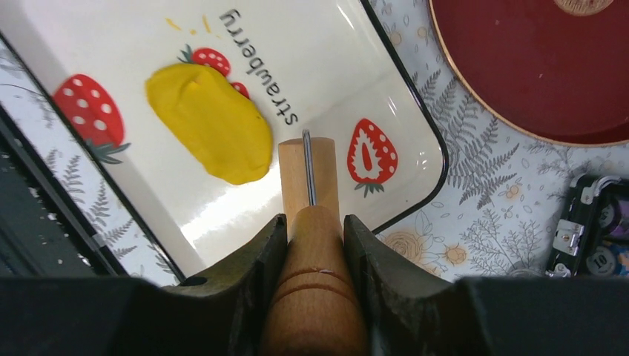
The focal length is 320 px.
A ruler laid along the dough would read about 124 millimetres.
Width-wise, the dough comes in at 68 millimetres.
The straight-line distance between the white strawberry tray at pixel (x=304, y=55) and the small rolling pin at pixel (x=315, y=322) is 242 millimetres.
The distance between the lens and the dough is 281 millimetres.
